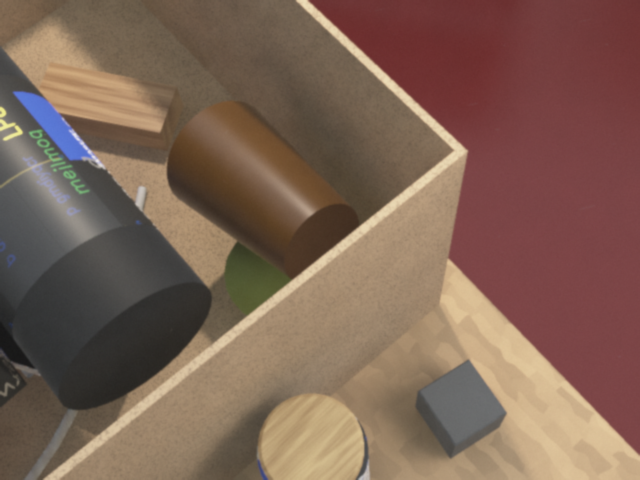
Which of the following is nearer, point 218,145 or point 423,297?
point 218,145

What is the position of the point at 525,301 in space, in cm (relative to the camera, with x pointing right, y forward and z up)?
(31.4, 144.1, -9.4)

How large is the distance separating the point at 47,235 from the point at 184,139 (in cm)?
17.1

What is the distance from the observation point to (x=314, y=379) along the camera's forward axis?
579 millimetres

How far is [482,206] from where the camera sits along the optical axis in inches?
59.41

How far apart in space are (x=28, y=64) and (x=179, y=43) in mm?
123

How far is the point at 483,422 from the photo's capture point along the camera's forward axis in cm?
58.4

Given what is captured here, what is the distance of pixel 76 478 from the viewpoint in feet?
1.38

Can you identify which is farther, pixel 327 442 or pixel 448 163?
pixel 327 442

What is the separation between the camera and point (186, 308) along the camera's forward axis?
1.510ft

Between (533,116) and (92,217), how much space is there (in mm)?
1235

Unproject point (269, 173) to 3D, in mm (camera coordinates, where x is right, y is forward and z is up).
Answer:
(-30, 555, 39)

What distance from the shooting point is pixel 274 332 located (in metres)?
0.46

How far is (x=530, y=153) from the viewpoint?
1.54 meters

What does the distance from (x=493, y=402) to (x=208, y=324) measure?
20.5 centimetres

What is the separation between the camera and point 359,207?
0.65m

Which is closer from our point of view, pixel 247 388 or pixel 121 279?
pixel 121 279

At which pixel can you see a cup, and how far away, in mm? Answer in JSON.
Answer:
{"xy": [257, 187], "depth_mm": 553}
